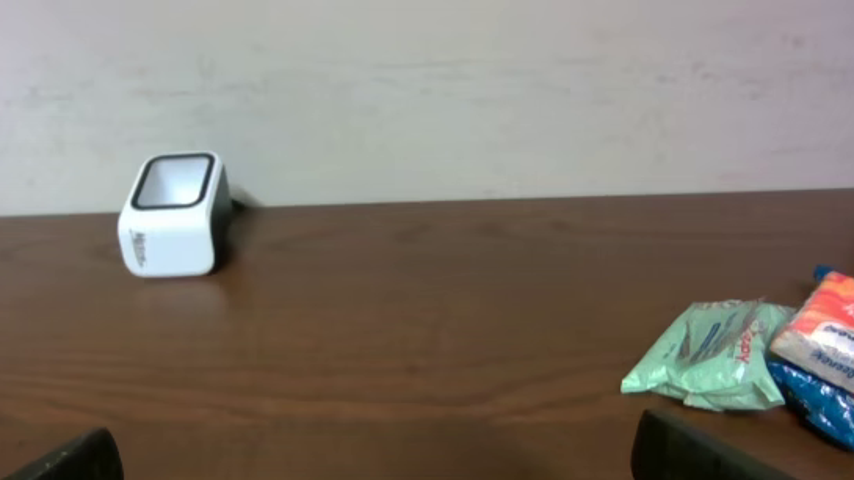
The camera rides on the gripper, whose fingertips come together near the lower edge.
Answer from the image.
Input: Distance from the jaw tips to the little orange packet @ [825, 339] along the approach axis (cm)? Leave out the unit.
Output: 17.7
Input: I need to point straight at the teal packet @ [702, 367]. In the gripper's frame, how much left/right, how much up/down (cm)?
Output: right 20.5; down 10.6
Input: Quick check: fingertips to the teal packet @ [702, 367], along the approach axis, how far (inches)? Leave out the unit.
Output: 7.4
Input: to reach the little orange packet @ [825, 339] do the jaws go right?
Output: Yes.
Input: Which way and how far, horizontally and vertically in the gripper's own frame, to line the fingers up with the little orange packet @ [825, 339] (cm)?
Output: right 26.0; down 7.8
